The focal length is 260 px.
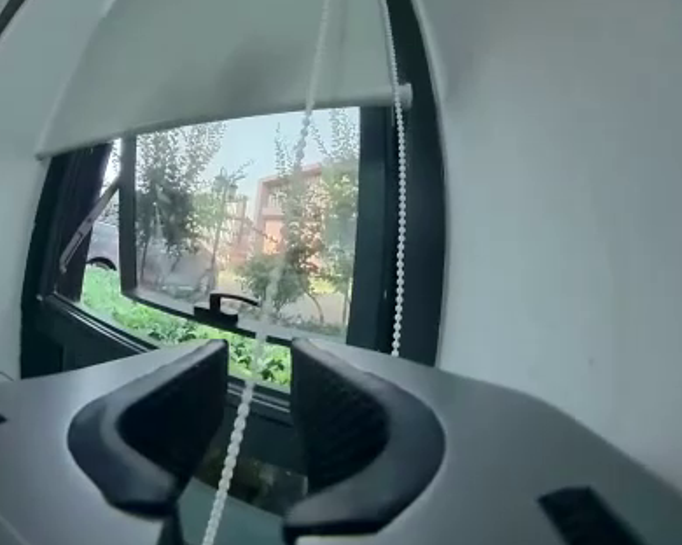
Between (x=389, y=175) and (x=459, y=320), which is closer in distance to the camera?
(x=459, y=320)

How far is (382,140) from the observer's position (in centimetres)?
28.5

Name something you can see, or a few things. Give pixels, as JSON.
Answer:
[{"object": "window", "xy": [233, 219]}, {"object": "roller blind", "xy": [215, 11]}]

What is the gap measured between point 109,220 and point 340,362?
80.3cm

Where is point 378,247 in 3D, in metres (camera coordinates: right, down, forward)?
(0.040, -0.026, 0.285)

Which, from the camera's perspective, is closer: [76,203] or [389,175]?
[389,175]

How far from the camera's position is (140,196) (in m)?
0.556

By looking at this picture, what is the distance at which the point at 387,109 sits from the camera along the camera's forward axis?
0.283 metres

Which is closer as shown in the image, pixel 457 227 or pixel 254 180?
pixel 457 227

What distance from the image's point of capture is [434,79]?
0.230 meters

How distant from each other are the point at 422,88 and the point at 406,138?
63 millimetres

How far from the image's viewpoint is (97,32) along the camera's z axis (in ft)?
1.023

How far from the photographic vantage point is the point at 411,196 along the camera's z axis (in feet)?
0.808

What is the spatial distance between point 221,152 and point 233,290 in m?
0.323

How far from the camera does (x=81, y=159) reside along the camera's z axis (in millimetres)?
399

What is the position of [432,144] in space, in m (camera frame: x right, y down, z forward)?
(0.095, -0.119, 0.240)

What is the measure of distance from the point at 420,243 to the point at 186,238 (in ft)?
1.781

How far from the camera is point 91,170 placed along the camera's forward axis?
44.3 cm
